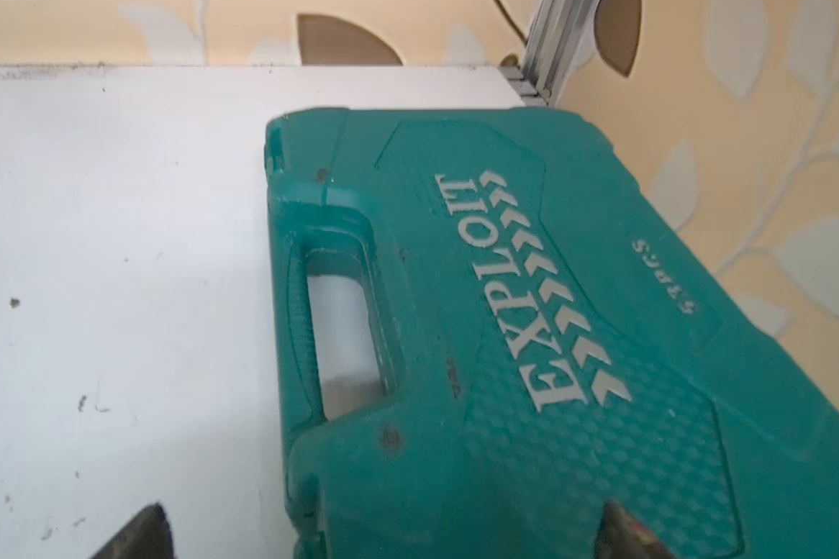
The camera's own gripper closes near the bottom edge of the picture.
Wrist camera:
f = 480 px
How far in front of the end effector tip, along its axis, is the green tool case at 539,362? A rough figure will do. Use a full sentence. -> For the fingertips to be even with the green tool case at 539,362, the arm must advance 8 cm.
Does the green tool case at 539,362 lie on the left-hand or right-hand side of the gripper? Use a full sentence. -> To reach the green tool case at 539,362, the hand has to go right.
